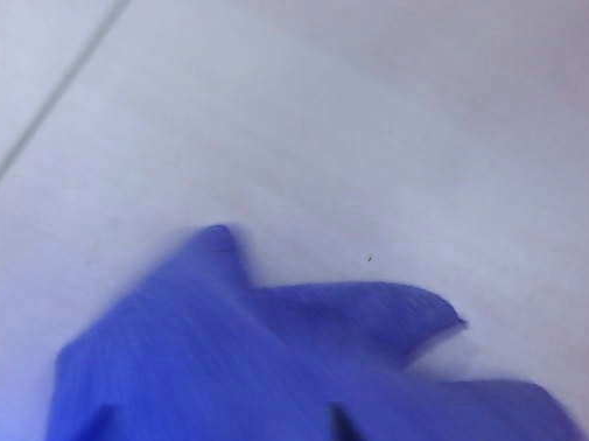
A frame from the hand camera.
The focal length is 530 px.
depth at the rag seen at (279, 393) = 212 mm
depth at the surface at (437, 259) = 242 mm
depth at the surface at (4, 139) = 239 mm
